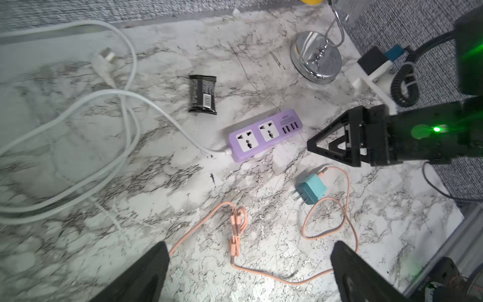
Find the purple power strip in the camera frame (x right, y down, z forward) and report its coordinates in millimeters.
[23, -29, 316]
